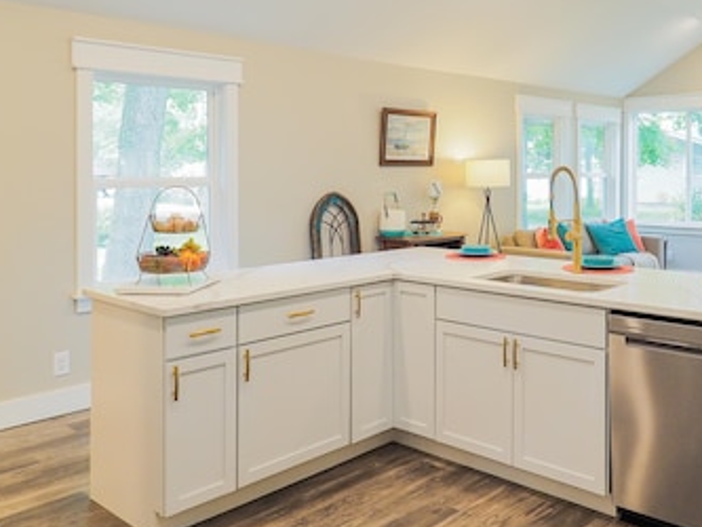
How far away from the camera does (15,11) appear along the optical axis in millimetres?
4027

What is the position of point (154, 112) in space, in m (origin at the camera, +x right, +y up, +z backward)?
(-1.15, 0.91, -4.71)

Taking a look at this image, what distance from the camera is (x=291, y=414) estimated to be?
3051 mm

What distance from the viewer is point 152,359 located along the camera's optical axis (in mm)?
2736

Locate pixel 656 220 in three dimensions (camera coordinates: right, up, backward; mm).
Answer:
(3582, 506, -8301)

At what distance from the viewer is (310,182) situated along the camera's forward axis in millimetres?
5378

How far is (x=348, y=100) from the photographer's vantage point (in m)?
5.56

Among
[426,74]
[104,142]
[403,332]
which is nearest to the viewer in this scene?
[403,332]

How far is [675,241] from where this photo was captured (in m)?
8.08

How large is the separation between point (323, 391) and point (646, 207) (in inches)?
255

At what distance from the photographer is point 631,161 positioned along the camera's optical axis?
842 cm

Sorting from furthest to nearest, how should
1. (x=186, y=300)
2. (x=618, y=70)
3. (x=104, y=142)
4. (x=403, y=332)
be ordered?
(x=618, y=70), (x=104, y=142), (x=403, y=332), (x=186, y=300)

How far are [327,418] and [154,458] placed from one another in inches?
28.0

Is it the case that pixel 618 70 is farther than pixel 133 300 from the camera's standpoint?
Yes

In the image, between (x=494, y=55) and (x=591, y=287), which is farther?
(x=494, y=55)

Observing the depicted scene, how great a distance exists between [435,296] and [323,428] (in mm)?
718

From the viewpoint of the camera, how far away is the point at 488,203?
6845 mm

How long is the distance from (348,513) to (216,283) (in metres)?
1.03

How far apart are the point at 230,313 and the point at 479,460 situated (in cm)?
123

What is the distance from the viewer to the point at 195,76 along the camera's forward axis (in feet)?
15.3

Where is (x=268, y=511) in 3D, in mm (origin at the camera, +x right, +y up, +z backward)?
(-299, -944, -2965)

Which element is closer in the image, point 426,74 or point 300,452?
point 300,452

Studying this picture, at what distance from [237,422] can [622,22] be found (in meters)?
5.38
